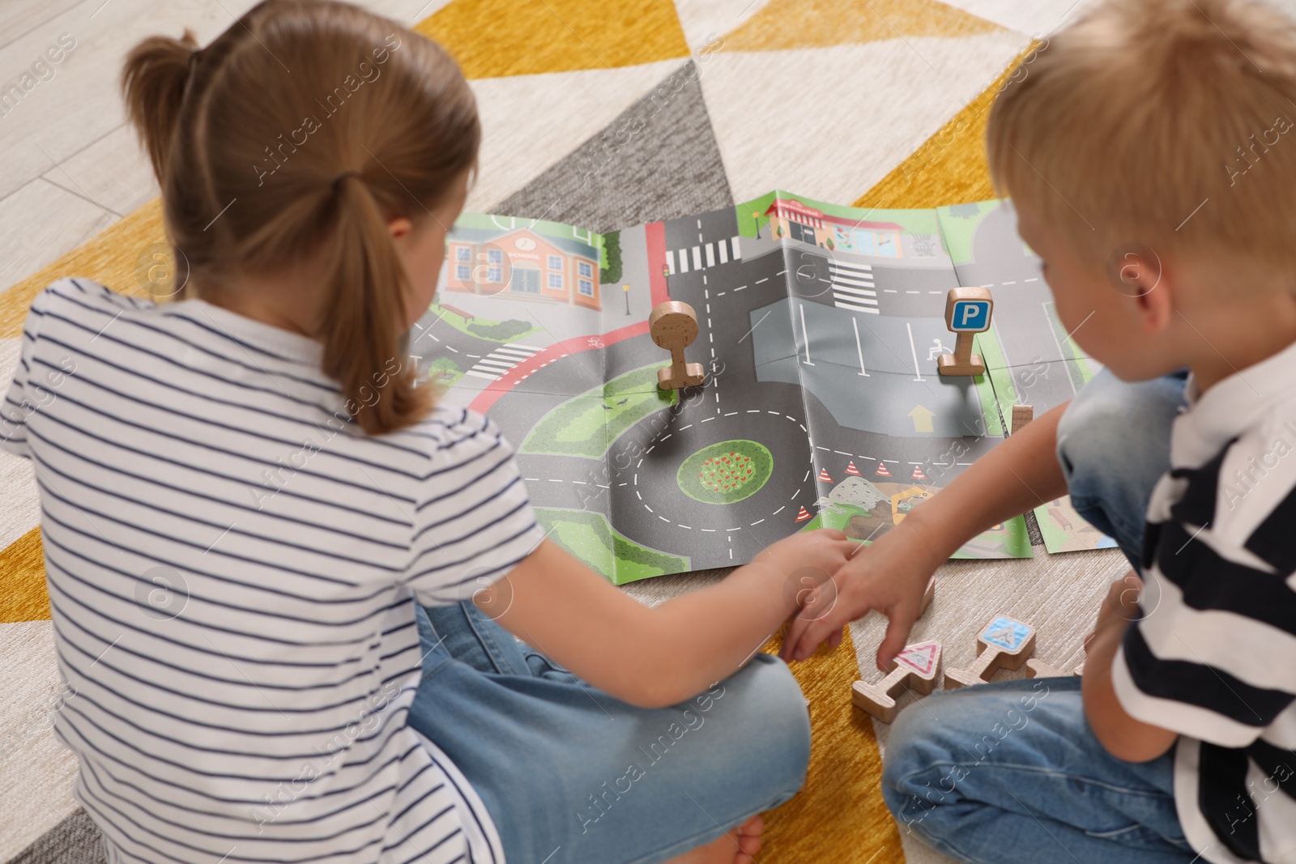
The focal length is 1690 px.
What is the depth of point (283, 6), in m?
0.974
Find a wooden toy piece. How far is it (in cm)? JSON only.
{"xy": [900, 676], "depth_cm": 119.0}
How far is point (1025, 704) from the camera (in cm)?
110.4
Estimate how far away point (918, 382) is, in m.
1.351
